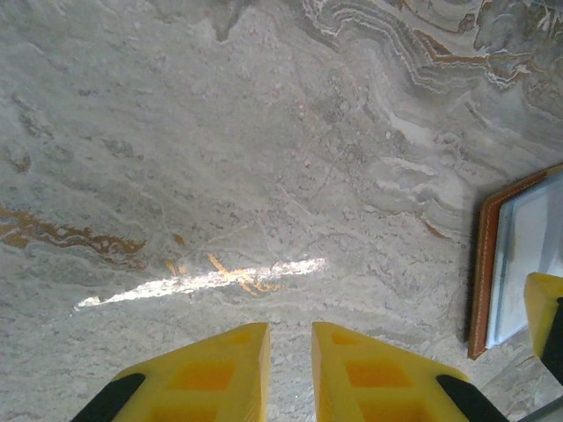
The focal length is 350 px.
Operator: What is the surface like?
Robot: It is a shiny grey stone-look surface with white and brown veining.
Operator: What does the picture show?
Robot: A gripper's yellow fingers are over a grey marbled surface, with a brown-edged object partly in view at the right.
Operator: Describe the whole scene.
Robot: A grey, marble-patterned surface fills most of the view, with a bright streak of reflected light on it. Two yellow gripper fingers reach in from the bottom edge. At the right is part of an object with a brown stitched edge and a pale, glossy inside, with another bit of yellow and black in front of it.
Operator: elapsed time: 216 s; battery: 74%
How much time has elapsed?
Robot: The elapsed time is 216 seconds.
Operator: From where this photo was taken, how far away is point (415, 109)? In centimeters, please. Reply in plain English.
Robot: Point (415, 109) has a depth from the camera of 14.0 centimeters.
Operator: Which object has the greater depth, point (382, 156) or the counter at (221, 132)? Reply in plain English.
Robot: Between point (382, 156) and the counter at (221, 132), the greater distance from the camera belongs to point (382, 156).
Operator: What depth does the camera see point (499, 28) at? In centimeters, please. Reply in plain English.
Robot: The picture puts point (499, 28) at a depth of 14.8 centimeters.
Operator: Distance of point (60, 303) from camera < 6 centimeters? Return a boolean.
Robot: False
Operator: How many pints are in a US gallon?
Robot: Eight pints
